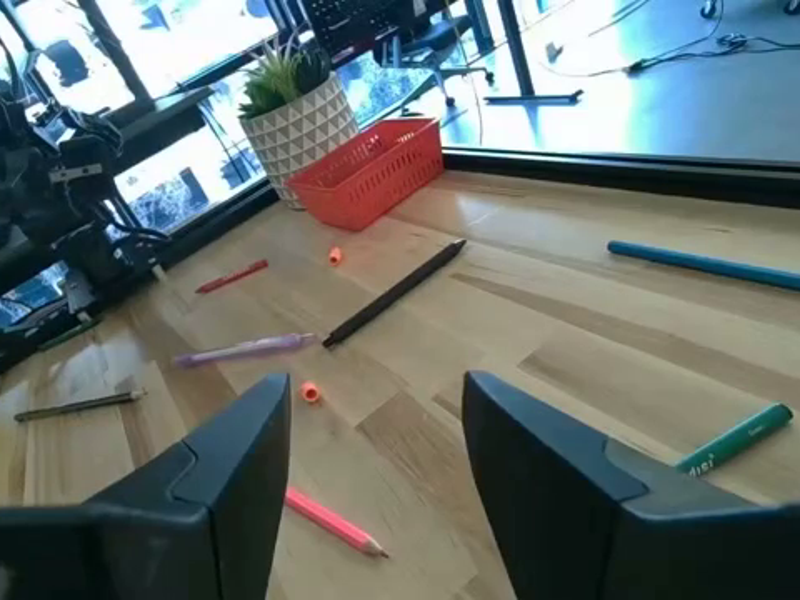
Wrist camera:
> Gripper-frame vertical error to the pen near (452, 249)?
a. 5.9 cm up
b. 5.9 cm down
b.
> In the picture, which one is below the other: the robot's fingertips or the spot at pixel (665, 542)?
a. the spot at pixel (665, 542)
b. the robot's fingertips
a.
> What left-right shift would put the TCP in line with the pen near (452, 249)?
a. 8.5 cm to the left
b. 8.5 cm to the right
b.
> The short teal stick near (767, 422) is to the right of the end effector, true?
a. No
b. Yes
b.
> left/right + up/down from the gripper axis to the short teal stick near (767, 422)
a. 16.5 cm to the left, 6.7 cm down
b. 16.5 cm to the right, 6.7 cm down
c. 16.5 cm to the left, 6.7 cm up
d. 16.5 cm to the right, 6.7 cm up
b.
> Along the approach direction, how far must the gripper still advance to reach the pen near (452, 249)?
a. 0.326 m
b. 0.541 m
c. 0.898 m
a.
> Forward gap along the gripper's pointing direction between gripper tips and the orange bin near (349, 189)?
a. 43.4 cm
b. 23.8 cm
a.
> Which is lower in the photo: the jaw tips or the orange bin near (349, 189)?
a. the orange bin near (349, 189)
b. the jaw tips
b.
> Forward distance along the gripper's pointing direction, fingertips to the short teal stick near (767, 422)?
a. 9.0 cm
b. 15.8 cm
a.
